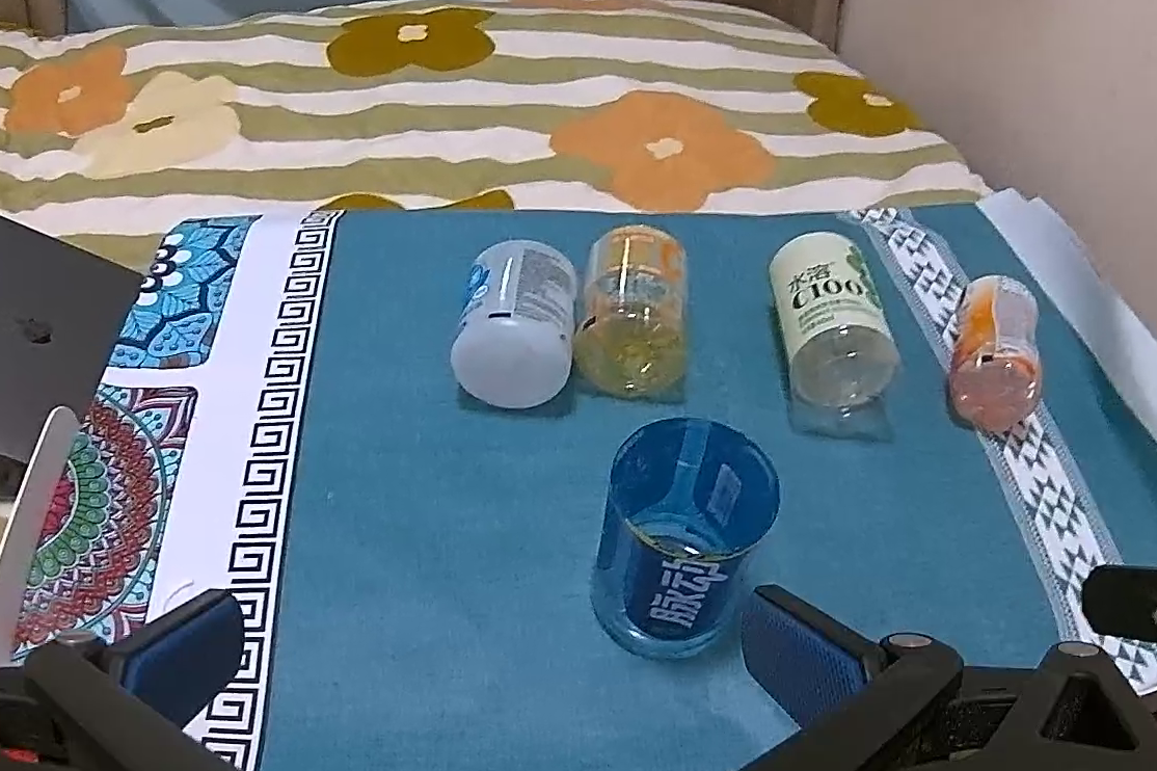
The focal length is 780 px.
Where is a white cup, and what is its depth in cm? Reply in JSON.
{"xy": [516, 338], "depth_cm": 37.0}
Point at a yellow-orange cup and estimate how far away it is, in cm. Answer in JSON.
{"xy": [634, 323], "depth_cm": 37.7}
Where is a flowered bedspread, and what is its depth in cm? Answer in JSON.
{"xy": [403, 112], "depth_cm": 98.3}
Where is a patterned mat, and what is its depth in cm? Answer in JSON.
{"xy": [113, 486], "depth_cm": 37.0}
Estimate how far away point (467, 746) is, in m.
0.292
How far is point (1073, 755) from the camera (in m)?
0.058
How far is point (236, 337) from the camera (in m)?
0.445
